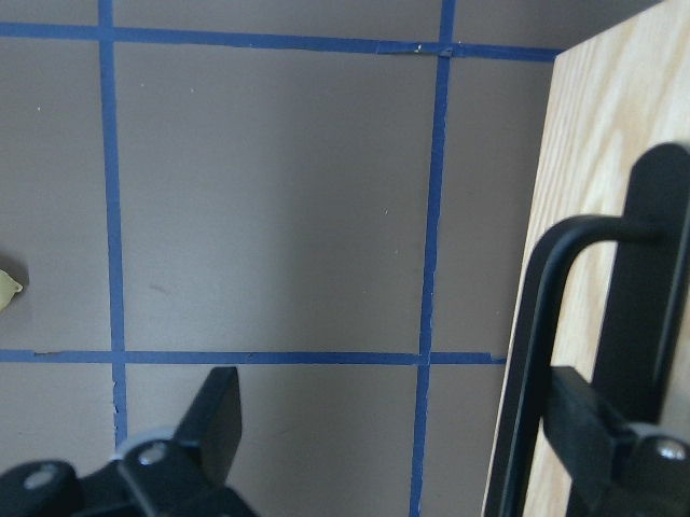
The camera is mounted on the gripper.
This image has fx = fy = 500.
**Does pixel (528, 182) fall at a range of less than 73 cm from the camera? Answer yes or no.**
yes

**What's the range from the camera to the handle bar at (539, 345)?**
13.6 cm

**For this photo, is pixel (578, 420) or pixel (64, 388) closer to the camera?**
pixel (578, 420)

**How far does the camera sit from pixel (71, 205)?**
36.5 cm

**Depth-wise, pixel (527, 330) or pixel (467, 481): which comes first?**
pixel (527, 330)

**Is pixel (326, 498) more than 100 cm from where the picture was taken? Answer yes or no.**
no

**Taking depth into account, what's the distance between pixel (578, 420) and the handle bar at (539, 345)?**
2.2 cm

